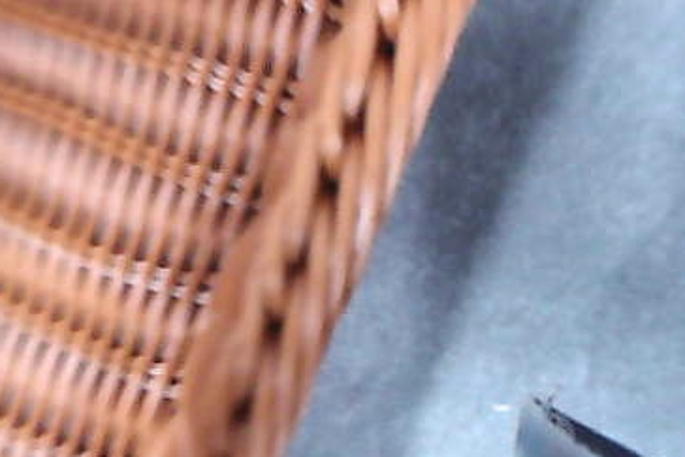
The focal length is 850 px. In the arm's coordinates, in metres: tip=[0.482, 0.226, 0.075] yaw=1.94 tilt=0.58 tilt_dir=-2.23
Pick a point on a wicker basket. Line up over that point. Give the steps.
Wicker basket: pixel (31, 104)
Going straight down, the gripper lands at: (244, 414)
Gap right in the image ≈ -0.065 m
Gap up in the image ≈ 0.067 m
Image right, in the arm's axes = (cos(yaw), sin(yaw)) = (cos(1.94), sin(1.94)) = (-0.361, 0.933)
Image up, in the arm's axes = (-sin(yaw), cos(yaw)) = (-0.933, -0.361)
Move = gap right × image right + gap up × image up = -0.065 × (-0.361, 0.933) + 0.067 × (-0.933, -0.361) = (-0.039, -0.085) m
Target = tip + move = (0.482, 0.226) + (-0.039, -0.085) = (0.443, 0.141) m
Distance to move = √((-0.039)² + (-0.085)²) = 0.094 m
Lined up to begin with (within 0.02 m)? 0.094 ≥ 0.02, so no
